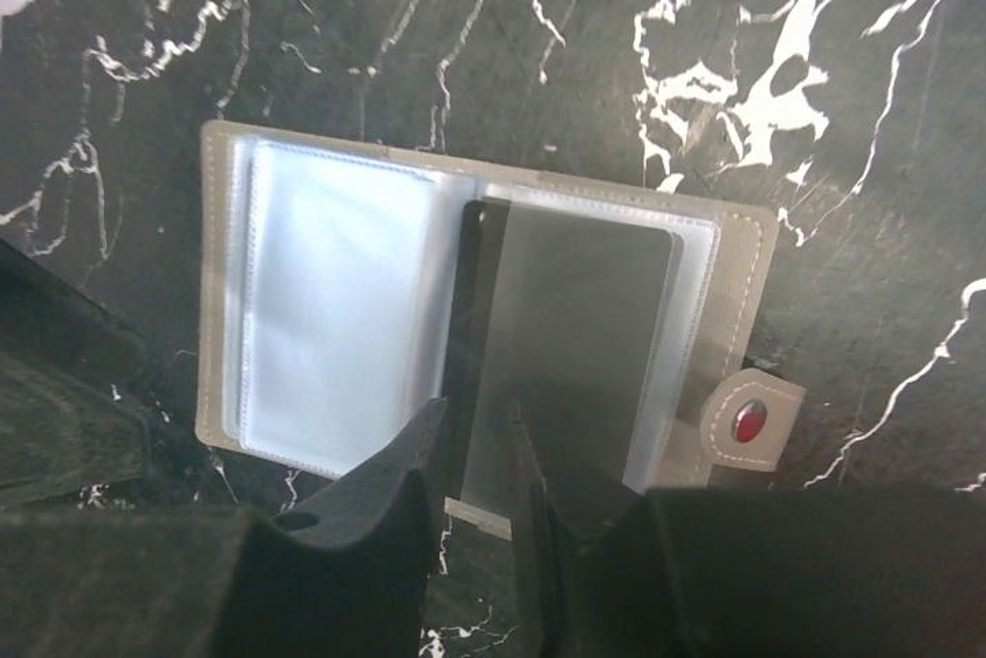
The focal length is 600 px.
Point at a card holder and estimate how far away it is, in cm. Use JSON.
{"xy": [421, 274], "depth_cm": 16.0}
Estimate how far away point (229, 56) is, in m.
0.173
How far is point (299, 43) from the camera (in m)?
0.166
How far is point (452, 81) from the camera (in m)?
0.158
